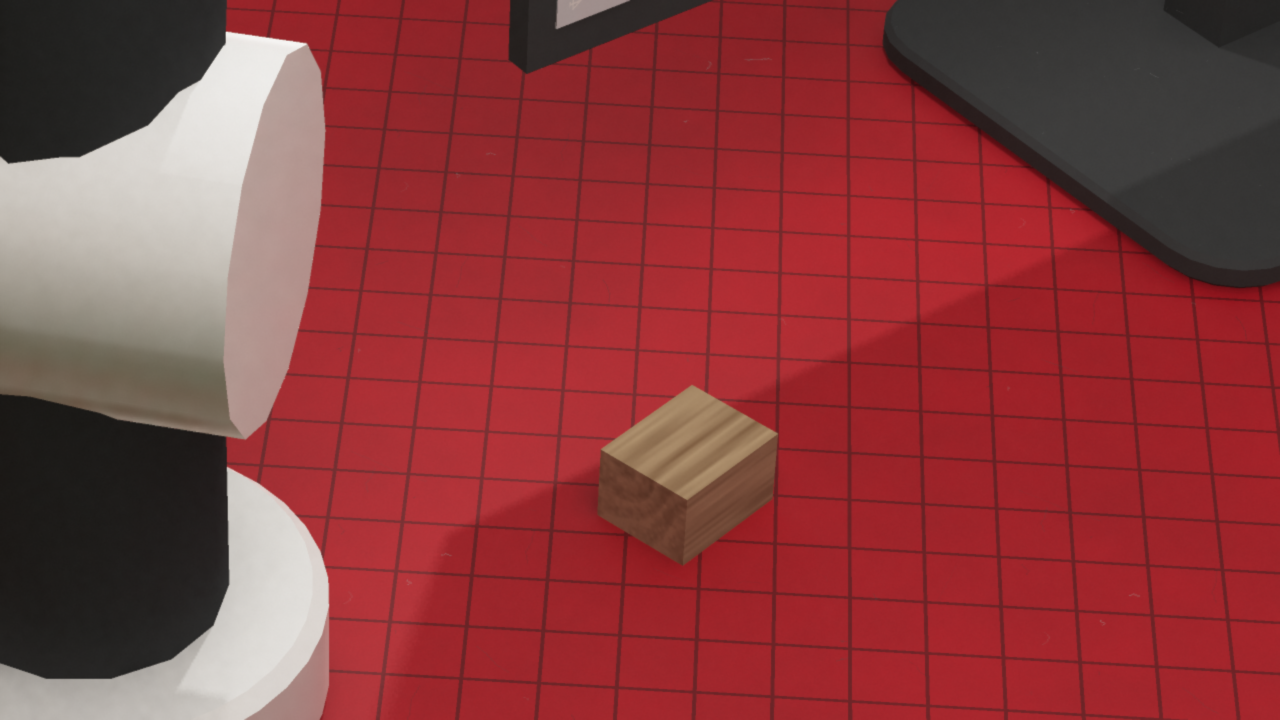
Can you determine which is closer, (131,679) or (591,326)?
(131,679)

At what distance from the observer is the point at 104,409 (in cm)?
96.7

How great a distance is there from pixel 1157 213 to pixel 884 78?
0.361 ft

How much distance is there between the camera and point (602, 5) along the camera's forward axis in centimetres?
110.0

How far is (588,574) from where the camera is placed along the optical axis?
1.114 metres

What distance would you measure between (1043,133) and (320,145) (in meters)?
0.327

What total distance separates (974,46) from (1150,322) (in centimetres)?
13.1

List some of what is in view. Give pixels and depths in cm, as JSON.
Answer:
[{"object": "block", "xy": [687, 474], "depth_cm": 111.3}]

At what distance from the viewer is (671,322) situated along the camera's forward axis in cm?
120.1

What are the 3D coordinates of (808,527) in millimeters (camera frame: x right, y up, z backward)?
(45, -45, -1133)

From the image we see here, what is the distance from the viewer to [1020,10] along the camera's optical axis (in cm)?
131.7

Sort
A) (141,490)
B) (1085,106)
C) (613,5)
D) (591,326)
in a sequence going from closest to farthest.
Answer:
(141,490)
(613,5)
(591,326)
(1085,106)

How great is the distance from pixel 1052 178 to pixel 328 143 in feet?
0.712

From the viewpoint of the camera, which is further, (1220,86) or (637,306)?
(1220,86)

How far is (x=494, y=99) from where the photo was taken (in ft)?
4.211

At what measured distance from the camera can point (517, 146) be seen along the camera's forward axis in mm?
1265

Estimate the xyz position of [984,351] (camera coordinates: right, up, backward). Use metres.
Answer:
(0.098, 0.002, -1.197)

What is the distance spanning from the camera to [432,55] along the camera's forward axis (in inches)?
51.20
